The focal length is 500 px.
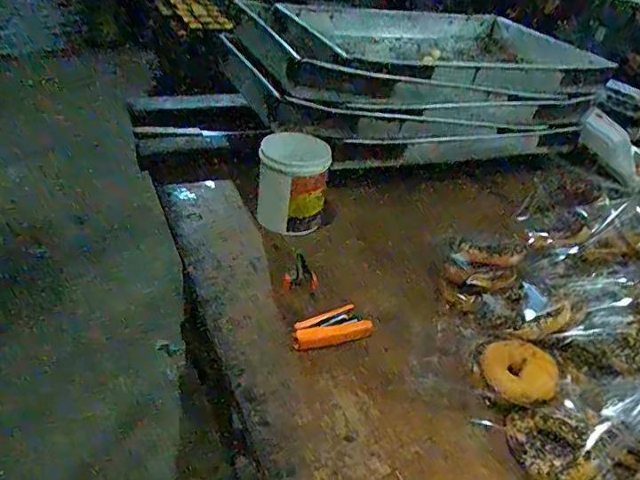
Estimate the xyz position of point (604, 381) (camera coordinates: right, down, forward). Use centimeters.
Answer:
(32.5, 16.2, 56.8)

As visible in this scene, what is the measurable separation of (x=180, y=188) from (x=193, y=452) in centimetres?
45.0

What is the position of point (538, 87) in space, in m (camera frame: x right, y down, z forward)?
(0.438, -0.306, 1.000)

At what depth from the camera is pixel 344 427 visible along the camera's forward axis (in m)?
0.53

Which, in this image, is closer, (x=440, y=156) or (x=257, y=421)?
(x=257, y=421)

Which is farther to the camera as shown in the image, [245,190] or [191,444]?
[245,190]

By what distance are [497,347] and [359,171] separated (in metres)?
0.46

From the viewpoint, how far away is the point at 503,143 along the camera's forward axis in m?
1.06

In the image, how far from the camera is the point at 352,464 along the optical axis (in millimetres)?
488

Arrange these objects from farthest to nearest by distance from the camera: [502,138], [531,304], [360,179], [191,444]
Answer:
[502,138] > [360,179] > [531,304] > [191,444]

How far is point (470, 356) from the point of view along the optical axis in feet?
1.96

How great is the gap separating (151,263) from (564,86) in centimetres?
87.8

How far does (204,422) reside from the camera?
485 mm

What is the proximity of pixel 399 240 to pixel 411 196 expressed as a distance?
0.304ft

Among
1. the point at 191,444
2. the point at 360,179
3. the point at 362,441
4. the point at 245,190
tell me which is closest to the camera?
the point at 191,444

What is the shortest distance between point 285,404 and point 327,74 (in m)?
0.50

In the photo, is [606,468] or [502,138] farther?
[502,138]

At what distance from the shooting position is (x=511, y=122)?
1.03 m

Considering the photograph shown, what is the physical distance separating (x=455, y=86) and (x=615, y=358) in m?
0.54

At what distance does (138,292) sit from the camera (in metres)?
0.61

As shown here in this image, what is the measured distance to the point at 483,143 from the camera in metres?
1.04

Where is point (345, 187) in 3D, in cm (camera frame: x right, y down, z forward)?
(4.8, -10.0, 94.0)

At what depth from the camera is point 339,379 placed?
1.894ft
